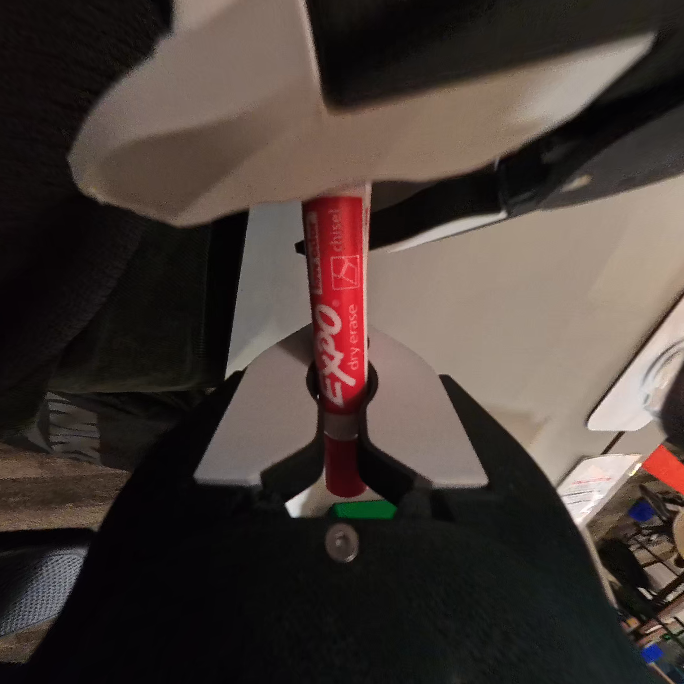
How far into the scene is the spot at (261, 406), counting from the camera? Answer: ~8.3 cm
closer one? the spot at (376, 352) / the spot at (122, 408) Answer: the spot at (376, 352)
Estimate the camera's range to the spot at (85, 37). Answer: ~10.5 cm
